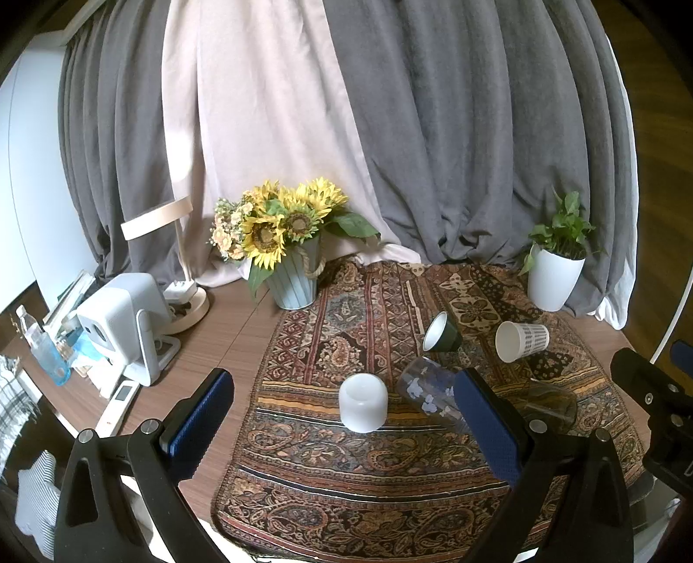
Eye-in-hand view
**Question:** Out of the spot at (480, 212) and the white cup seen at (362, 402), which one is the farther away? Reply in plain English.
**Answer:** Looking at the spot at (480, 212) and the white cup seen at (362, 402), the one further back is the spot at (480, 212).

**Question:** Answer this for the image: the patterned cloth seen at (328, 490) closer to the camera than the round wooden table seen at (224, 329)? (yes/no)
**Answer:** yes

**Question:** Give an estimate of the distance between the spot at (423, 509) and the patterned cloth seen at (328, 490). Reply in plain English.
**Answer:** The distance separating the spot at (423, 509) and the patterned cloth seen at (328, 490) is roughly 4.6 inches.

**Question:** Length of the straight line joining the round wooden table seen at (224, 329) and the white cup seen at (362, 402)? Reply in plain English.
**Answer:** The vector from the round wooden table seen at (224, 329) to the white cup seen at (362, 402) has a length of 15.0 inches.

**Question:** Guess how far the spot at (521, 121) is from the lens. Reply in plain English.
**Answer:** Measured from the camera, the spot at (521, 121) is 17.3 inches away.

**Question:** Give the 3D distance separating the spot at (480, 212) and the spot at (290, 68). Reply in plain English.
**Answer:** The distance from the spot at (480, 212) to the spot at (290, 68) is 20.5 inches.

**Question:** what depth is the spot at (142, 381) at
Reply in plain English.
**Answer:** From the lens, the spot at (142, 381) is about 14.9 inches away.

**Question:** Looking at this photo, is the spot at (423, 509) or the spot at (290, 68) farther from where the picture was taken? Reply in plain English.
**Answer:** Looking at the spot at (423, 509) and the spot at (290, 68), the one further back is the spot at (290, 68).

